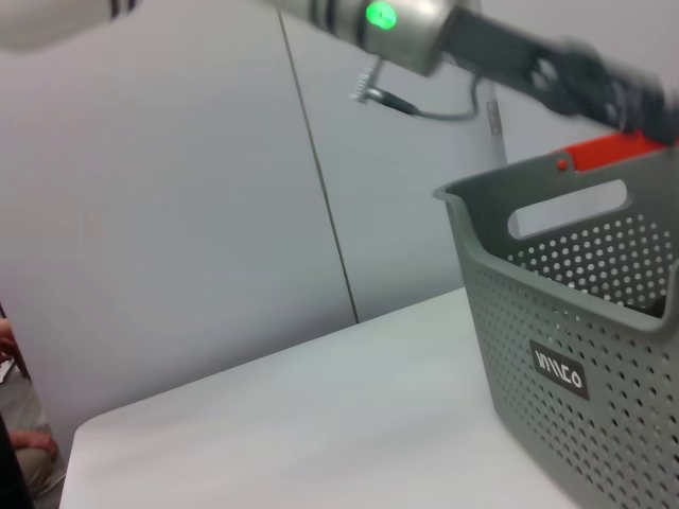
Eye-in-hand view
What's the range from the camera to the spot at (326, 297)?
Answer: Approximately 88.3cm.
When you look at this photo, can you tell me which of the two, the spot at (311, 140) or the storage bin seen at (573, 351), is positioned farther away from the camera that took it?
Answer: The farther one is the spot at (311, 140).
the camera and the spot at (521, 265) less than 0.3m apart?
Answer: Nope.
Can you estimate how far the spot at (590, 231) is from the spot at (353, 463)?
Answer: 28.5cm
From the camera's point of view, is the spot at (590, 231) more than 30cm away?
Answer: Yep.
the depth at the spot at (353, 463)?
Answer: I'd estimate 53.9cm.
